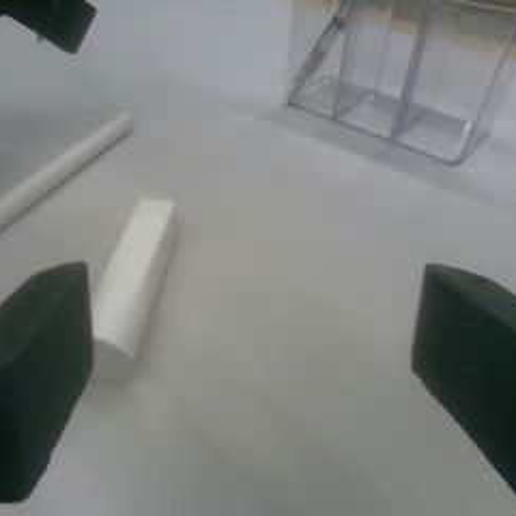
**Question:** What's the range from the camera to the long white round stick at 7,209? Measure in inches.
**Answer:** 10

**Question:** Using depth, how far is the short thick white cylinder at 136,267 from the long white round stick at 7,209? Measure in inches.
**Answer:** 4

